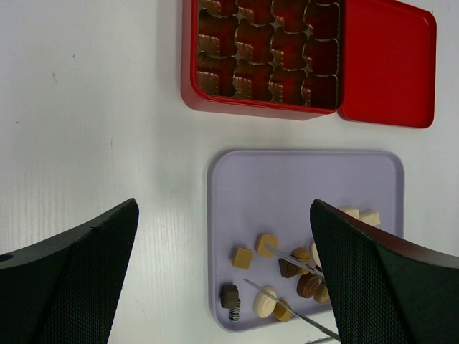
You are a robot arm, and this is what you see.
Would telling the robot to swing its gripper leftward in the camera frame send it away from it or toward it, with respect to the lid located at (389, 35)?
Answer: away from it
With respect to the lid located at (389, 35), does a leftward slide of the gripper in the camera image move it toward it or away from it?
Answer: away from it
